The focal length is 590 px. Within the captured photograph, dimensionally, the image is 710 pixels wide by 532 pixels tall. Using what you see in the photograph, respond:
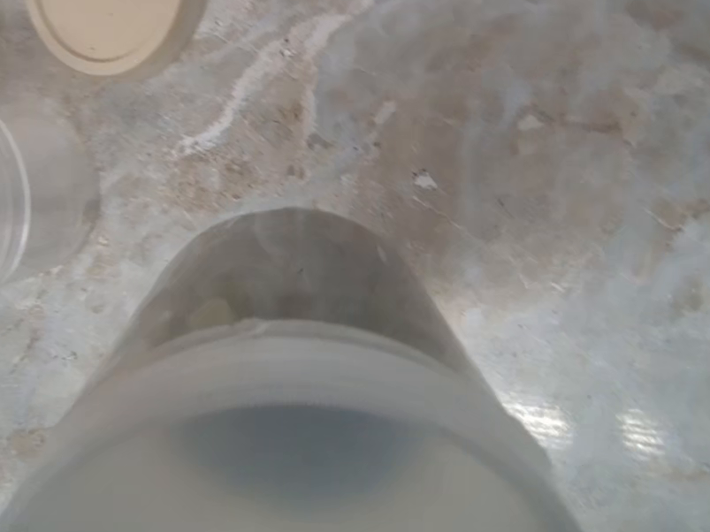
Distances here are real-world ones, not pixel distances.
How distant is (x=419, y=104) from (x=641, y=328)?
113 millimetres

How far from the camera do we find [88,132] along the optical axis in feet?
0.88

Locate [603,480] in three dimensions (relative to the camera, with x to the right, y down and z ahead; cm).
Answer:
(9.4, 7.6, 24.3)

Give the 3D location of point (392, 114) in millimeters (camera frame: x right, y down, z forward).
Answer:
(13, -57, 236)

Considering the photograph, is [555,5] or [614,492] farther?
[614,492]

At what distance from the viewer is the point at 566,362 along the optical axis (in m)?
0.24

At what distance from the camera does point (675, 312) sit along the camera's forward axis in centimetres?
22.6

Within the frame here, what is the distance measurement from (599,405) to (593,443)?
1.4 cm

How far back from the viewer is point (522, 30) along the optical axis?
8.66 inches

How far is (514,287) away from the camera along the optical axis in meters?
0.24

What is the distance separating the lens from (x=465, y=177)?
23.4 centimetres

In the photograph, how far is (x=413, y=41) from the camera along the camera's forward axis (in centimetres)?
22.9

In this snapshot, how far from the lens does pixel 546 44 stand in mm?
219

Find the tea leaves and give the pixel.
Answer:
(271, 272)

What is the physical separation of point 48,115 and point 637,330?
0.887ft

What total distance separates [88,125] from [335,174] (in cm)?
12.2

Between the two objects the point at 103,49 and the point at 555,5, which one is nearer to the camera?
the point at 555,5
